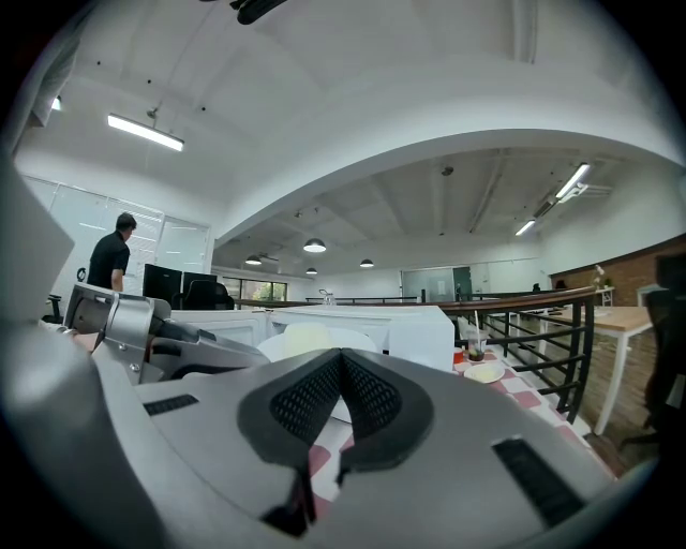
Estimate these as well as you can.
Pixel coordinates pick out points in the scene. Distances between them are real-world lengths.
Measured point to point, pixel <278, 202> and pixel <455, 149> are 1.852 metres apart.
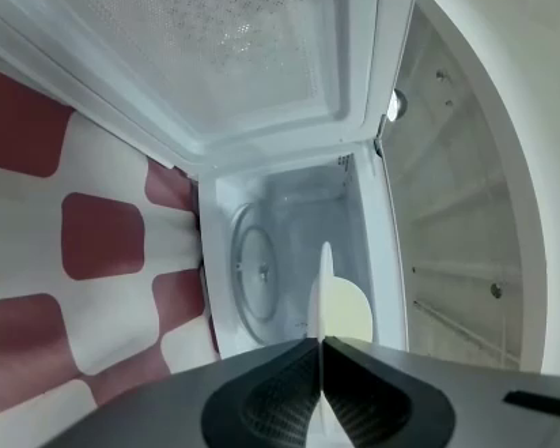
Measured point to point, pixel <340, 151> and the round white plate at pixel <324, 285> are 0.168 metres apart.
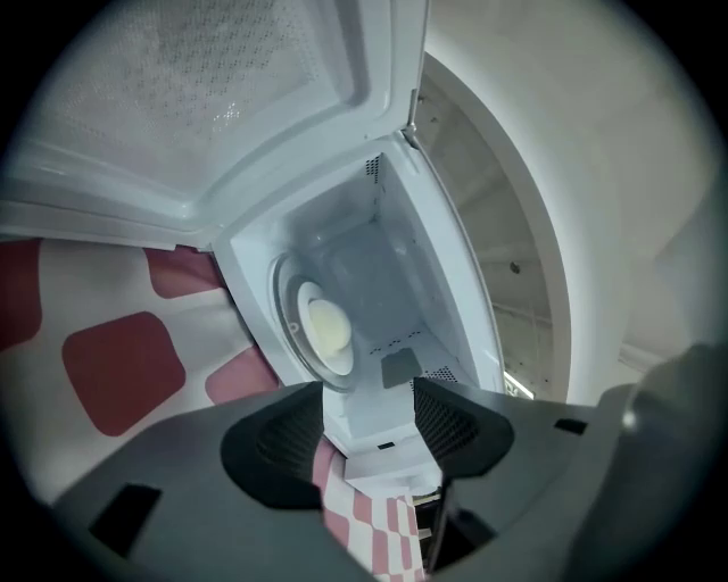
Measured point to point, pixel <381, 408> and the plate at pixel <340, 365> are 0.085 metres apart.
